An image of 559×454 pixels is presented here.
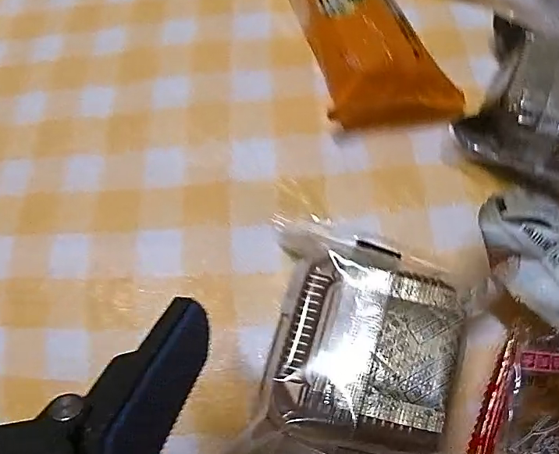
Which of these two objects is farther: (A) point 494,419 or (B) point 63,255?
(B) point 63,255

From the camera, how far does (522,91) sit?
19.5cm

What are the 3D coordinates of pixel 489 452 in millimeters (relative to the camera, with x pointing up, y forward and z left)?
(-89, 167, -74)

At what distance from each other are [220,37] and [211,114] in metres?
0.051

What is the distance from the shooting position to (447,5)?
25.1 cm

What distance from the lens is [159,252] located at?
0.736 ft

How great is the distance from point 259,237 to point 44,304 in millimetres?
109

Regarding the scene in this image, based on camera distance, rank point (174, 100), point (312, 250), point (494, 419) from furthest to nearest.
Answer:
point (174, 100), point (312, 250), point (494, 419)

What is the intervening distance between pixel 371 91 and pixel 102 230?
0.141 meters

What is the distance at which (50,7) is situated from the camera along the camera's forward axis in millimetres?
285

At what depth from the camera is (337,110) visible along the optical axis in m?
0.222

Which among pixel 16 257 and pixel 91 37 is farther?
pixel 91 37

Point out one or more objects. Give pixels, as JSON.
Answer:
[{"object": "silver square pack", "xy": [368, 351]}]

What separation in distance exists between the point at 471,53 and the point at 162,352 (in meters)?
0.215

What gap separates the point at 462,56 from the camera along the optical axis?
0.239m

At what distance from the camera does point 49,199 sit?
9.38 inches

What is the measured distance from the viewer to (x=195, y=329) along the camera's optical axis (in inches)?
4.69

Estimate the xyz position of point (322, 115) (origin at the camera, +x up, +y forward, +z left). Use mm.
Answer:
(54, 240, -20)
